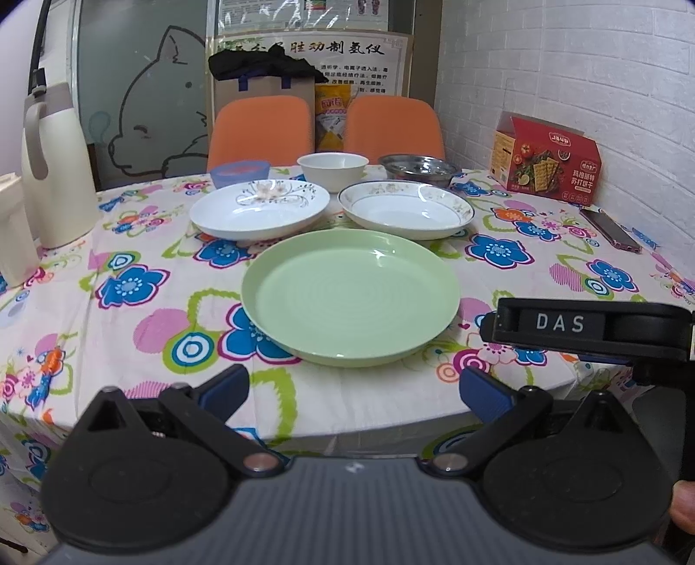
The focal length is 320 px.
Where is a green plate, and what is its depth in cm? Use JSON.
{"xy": [336, 297], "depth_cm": 28.3}
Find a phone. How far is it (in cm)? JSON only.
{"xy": [616, 236], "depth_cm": 43.7}
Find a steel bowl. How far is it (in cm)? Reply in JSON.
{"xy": [430, 165], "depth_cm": 55.8}
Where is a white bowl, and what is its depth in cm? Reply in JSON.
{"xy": [334, 171], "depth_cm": 46.5}
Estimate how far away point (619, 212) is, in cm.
52.8
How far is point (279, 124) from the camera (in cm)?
95.0
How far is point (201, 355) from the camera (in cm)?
21.6
